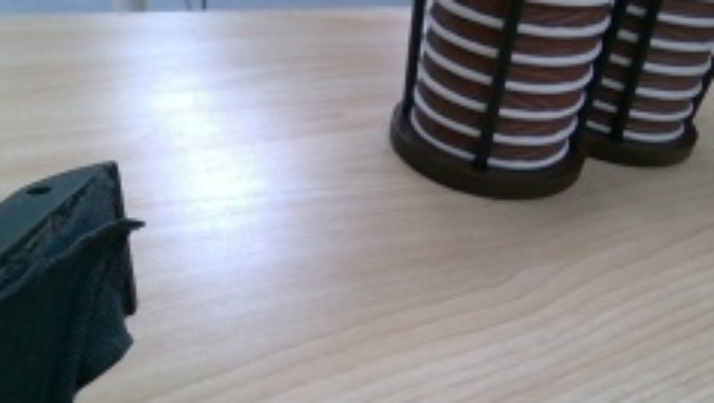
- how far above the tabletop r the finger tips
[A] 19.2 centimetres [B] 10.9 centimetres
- [B]
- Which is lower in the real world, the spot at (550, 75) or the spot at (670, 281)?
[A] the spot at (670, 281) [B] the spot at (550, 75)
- [A]
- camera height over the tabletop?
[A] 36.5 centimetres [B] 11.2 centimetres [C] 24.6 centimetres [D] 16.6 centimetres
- [D]
